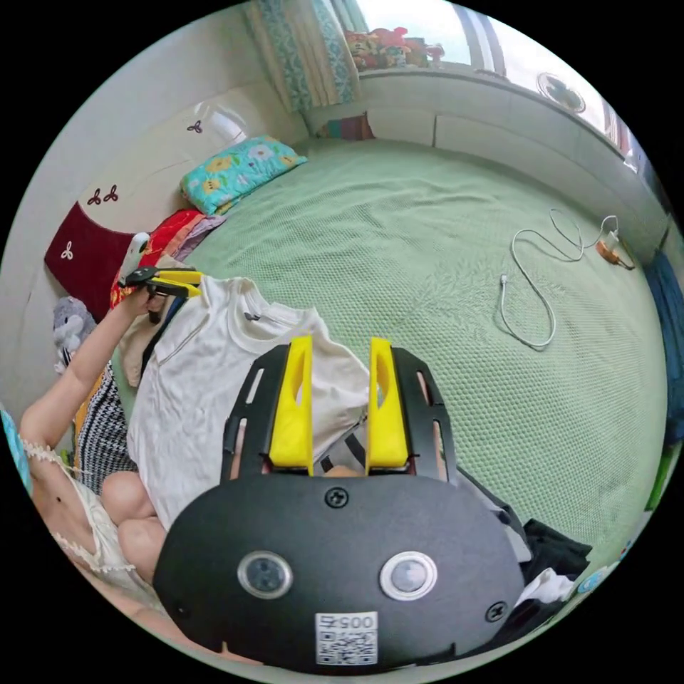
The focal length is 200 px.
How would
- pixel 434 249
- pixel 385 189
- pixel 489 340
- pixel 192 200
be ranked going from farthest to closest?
pixel 192 200 → pixel 385 189 → pixel 434 249 → pixel 489 340

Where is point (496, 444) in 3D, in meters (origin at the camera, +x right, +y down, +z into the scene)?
(0.169, 0.110, 0.167)

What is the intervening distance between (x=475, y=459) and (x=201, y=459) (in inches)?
15.18

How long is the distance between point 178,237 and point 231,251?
323 millimetres

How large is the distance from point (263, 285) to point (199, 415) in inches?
10.12

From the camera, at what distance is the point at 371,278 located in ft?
0.995

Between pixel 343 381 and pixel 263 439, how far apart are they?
0.588 feet

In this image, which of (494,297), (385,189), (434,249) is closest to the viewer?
(494,297)

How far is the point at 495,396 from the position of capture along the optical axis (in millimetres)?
191

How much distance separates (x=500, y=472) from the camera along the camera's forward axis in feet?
0.497

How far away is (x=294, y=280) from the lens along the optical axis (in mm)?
332

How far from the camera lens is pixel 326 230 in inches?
14.95

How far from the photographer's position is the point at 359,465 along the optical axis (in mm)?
159

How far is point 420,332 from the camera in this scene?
249 mm

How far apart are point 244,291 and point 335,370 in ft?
0.813

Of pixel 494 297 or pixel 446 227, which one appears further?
pixel 446 227

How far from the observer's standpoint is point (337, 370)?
0.808 feet

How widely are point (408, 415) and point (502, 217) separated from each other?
558mm

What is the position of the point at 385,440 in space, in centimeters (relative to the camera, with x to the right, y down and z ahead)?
(1.5, 3.4, 6.5)

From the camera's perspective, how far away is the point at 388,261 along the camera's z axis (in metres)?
0.316

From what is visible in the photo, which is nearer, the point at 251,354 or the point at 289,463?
the point at 289,463

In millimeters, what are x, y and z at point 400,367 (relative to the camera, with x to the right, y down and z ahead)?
(27, 10, 93)

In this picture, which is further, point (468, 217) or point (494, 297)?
point (468, 217)
